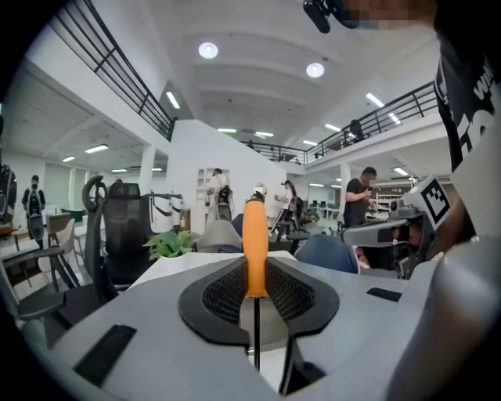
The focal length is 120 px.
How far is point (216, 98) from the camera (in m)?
4.286
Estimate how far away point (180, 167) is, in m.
3.188
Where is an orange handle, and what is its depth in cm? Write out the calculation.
Position in the image: (254, 230)
Edge pixels: (244, 249), (268, 249)
Size in pixels = 268 - 244 = 24 px
True size ~ 2.2 cm
Distance = focal length * true size / size in pixels = 120 * 2.2 / 24 = 11.0 cm
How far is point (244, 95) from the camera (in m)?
4.146
